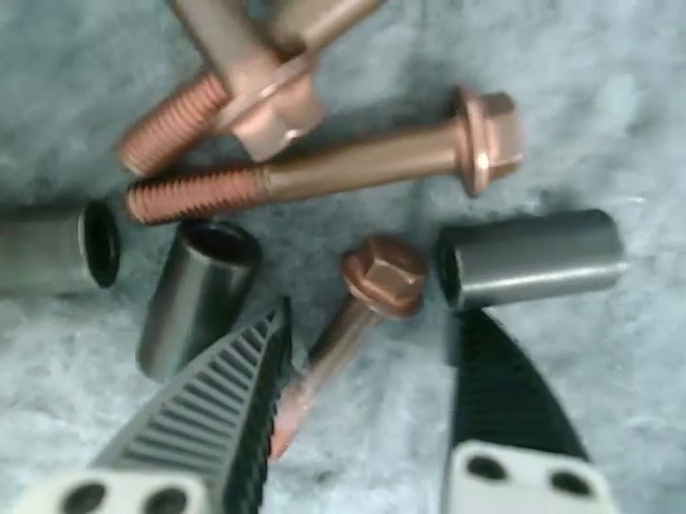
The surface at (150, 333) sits 11.4 centimeters from the camera.
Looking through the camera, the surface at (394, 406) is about 14.2 centimeters away.
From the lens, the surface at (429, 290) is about 12.4 centimeters away.
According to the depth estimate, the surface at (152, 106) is 9.7 centimeters from the camera.
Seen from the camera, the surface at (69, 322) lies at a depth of 12.0 centimeters.
